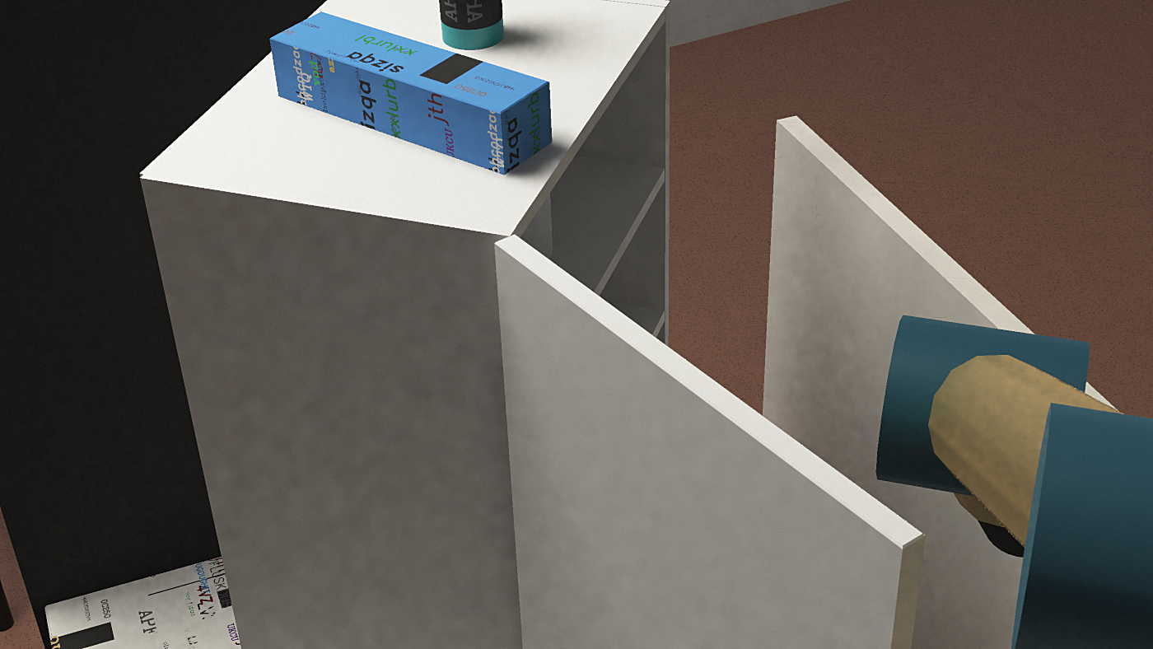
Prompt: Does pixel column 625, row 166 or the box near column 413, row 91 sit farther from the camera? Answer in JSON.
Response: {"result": "pixel column 625, row 166"}

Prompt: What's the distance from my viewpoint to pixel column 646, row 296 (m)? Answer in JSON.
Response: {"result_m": 1.29}

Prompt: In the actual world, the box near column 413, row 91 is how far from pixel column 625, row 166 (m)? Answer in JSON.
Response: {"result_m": 0.29}

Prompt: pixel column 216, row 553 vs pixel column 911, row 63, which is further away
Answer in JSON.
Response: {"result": "pixel column 911, row 63"}

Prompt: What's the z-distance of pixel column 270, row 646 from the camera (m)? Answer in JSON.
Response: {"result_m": 1.19}

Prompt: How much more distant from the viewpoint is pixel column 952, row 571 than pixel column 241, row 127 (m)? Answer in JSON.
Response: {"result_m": 0.34}

